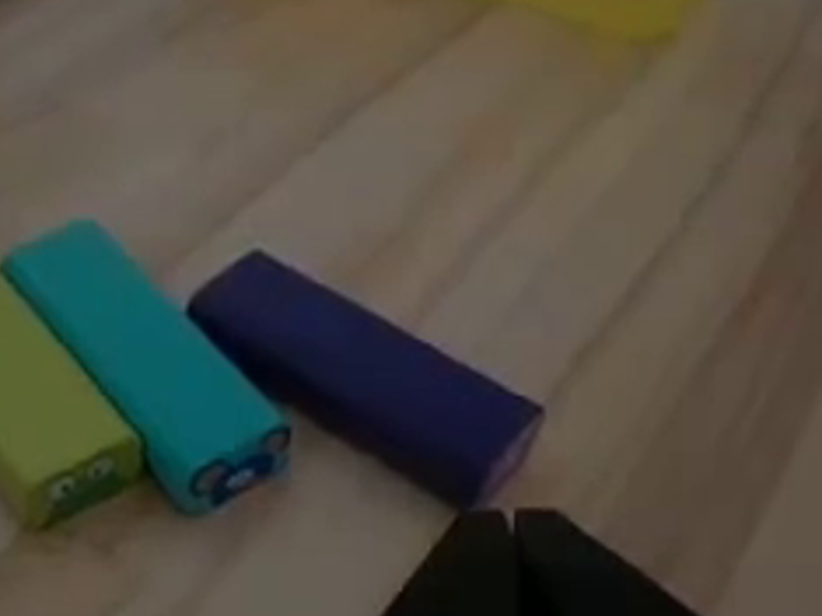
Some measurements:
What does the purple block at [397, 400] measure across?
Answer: Roughly 26 millimeters.
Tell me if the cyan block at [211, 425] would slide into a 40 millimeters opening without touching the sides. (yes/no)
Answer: Yes.
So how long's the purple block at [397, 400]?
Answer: Roughly 77 millimeters.
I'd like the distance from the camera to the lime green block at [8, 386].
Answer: Roughly 220 millimeters.
